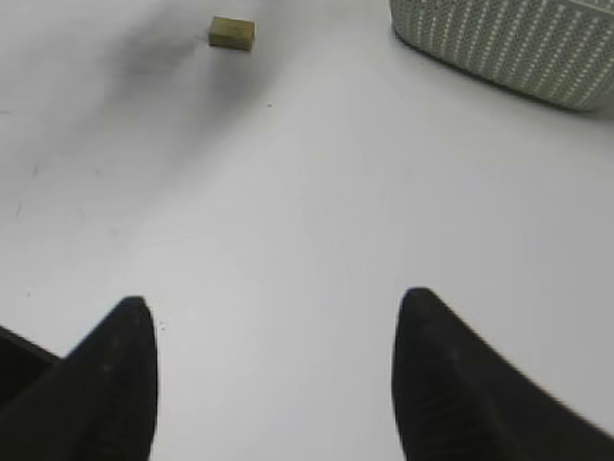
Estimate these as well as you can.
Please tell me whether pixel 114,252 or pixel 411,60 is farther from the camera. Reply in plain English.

pixel 411,60

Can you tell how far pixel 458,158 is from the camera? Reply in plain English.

It's about 45.8 centimeters away.

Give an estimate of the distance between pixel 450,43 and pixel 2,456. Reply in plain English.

roughly 46.8 centimeters

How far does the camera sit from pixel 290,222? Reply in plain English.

It's about 41.5 centimeters away.

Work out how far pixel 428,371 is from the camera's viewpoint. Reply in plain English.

Around 10.3 centimeters.

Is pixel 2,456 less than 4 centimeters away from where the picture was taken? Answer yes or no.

No.

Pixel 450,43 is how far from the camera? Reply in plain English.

It's 49.2 centimeters away.

